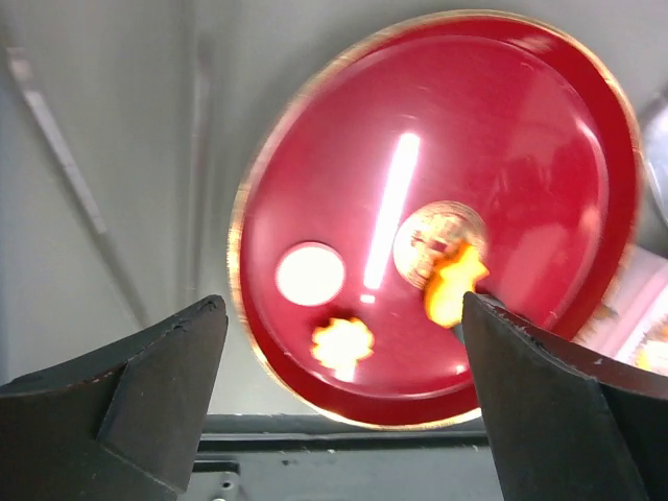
How far away from the viewer does the point at 293,472 sit, in mm? A rough figure will do.
=> 356
Say which is nearer to the lens: the point at 562,356 or the point at 405,194.
=> point at 562,356
does the camera sit more than 500 millimetres from the loose cookies at 310,273
=> no
The point at 213,424 and the point at 574,390: which is further from the camera?
=> point at 213,424
Let me check the distance from the loose cookies at 310,273 to the point at 567,245. Use mm. A rough figure will do.
=> 212
Please determine how far apart the point at 574,390 and the red plate at 543,137 are. Use mm. A rough figure will do.
=> 259
For this image, determine the depth of the red plate at 543,137. Use mm. A rough figure will do.
=> 288
Based on this photo, what's the distance between the point at 293,472 and the point at 405,194, in mm? A rough figure will do.
=> 260
